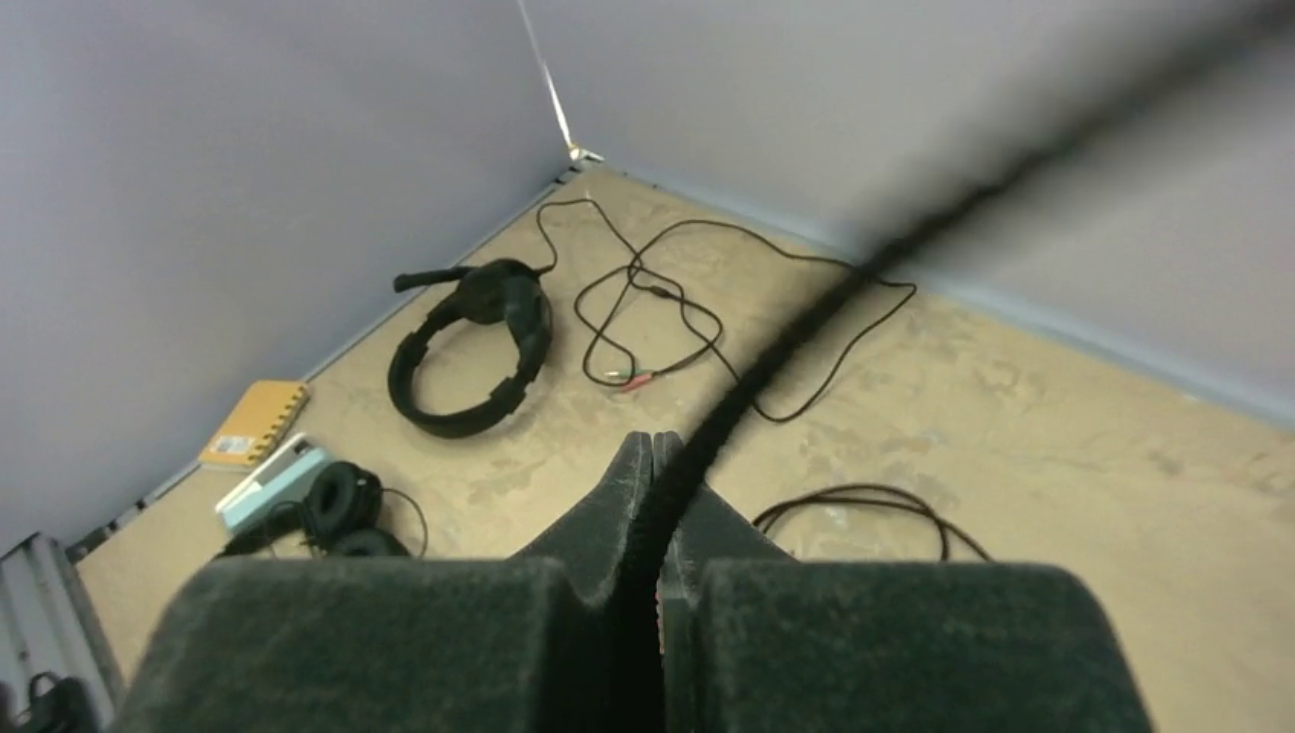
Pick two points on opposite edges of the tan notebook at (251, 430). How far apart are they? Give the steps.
Actual size ≈ 10.4 cm
Edges: (225, 466), (288, 381)
Apparent size = √((288 - 225)² + (466 - 381)²) = 106 px
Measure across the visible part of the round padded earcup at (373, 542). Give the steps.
Actual size ≈ 5.0 cm
Edges: (336, 542), (399, 542)
Apparent size = 399 - 336 = 63 px
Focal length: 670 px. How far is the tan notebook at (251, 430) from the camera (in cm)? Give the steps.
Distance = focal length × actual size / apparent size = 670 × 10.4 / 106 = 65.7 cm
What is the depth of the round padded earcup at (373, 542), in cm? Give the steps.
Distance = focal length × actual size / apparent size = 670 × 5.0 / 63 = 53.2 cm
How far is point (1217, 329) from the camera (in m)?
0.487
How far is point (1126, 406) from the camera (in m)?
0.511
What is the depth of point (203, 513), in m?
0.633
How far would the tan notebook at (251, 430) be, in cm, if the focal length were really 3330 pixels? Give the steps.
Distance = focal length × actual size / apparent size = 3330 × 10.4 / 106 = 326.7 cm
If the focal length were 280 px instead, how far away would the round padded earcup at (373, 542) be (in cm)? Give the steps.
Distance = focal length × actual size / apparent size = 280 × 5.0 / 63 = 22.2 cm
